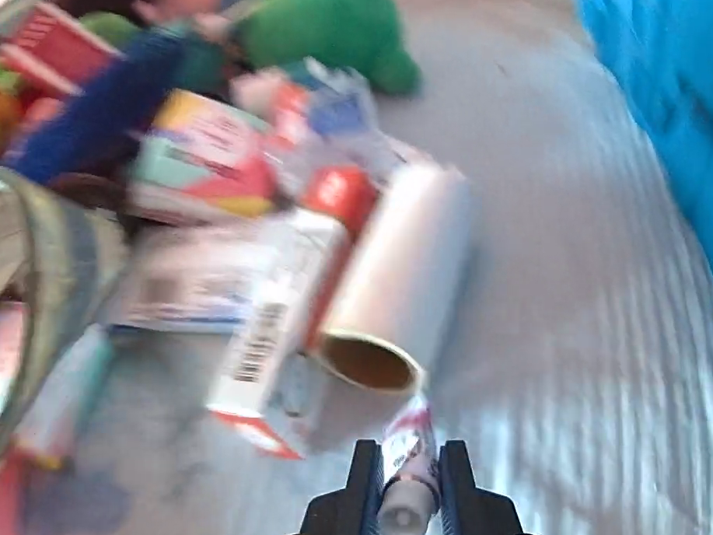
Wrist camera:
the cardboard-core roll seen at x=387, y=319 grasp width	4.7 cm.
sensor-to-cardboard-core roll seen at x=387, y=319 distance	18.1 cm.
